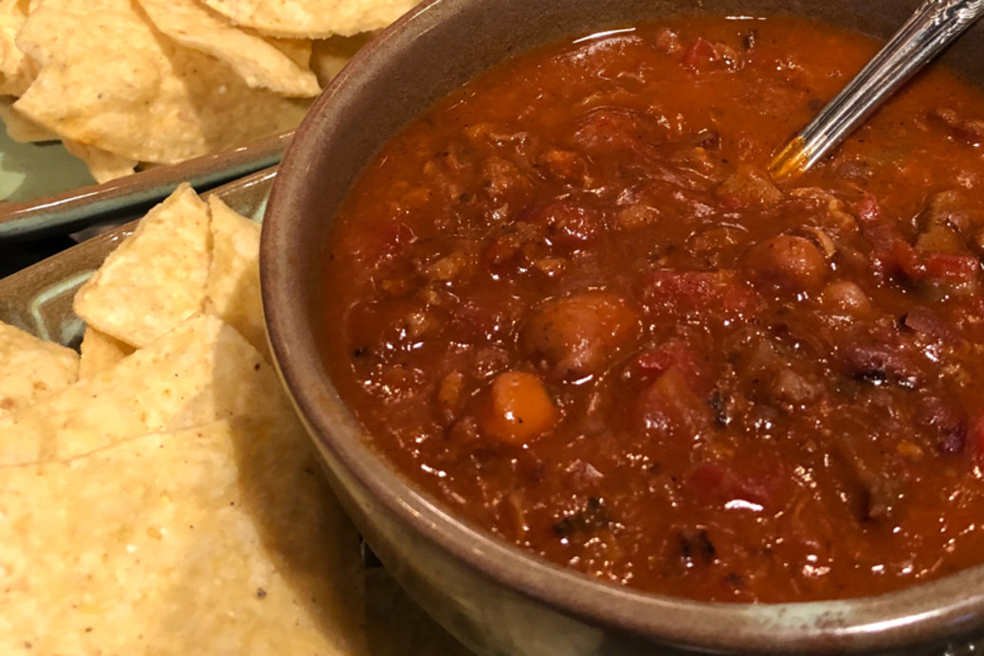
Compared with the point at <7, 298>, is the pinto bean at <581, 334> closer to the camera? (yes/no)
Yes
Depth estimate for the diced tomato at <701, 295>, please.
24.6 centimeters
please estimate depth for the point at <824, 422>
23.3 centimeters
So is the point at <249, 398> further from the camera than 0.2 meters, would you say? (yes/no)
Yes
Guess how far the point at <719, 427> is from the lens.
23.1 centimeters
